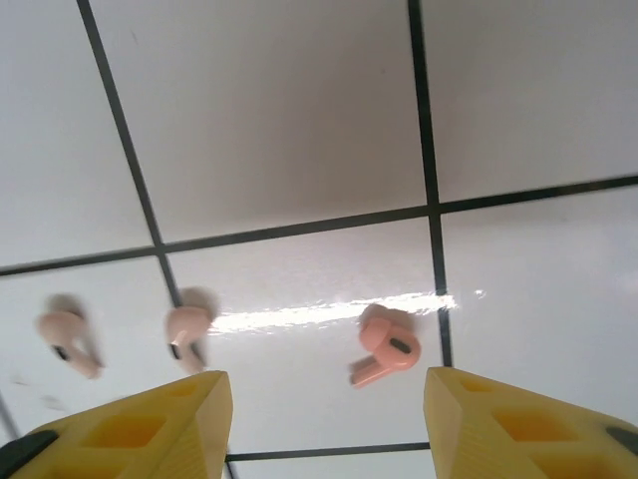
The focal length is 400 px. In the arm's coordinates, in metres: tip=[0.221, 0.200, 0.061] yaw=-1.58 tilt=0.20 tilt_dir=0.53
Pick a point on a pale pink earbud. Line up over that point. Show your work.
Pale pink earbud: pixel (61, 328)
Spot straight below the gripper: (341, 294)
Offset right in the picture ~ -0.109 m
Offset up in the picture ~ -0.013 m
Picture right, in the arm's axes = (cos(yaw), sin(yaw)) = (cos(-1.58), sin(-1.58)) = (-0.009, -1.000)
Picture up, in the arm's axes = (-sin(yaw), cos(yaw)) = (1.000, -0.009)
Move = offset right * picture right + offset up * picture up = -0.109 * (-0.009, -1.000) + (-0.013) * (1.000, -0.009) = (-0.012, 0.109) m
New position = tip + move = (0.221, 0.200) + (-0.012, 0.109) = (0.209, 0.309) m
Length of the move = sqrt((-0.012)**2 + 0.109**2) = 0.110 m
Already lined up (within 0.02 m)? 0.110 >= 0.02, so no
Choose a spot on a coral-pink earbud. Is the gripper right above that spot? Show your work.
Coral-pink earbud: pixel (186, 321)
Spot straight below the gripper: (341, 294)
Offset right in the picture ~ -0.057 m
Offset up in the picture ~ -0.009 m
Picture right, in the arm's axes = (cos(yaw), sin(yaw)) = (cos(-1.58), sin(-1.58)) = (-0.009, -1.000)
Picture up, in the arm's axes = (-sin(yaw), cos(yaw)) = (1.000, -0.009)
Move = offset right * picture right + offset up * picture up = -0.057 * (-0.009, -1.000) + (-0.009) * (1.000, -0.009) = (-0.008, 0.057) m
New position = tip + move = (0.221, 0.200) + (-0.008, 0.057) = (0.213, 0.257) m
Length of the move = sqrt((-0.008)**2 + 0.057**2) = 0.058 m
Lined up (within 0.02 m)? 0.058 >= 0.02, so no
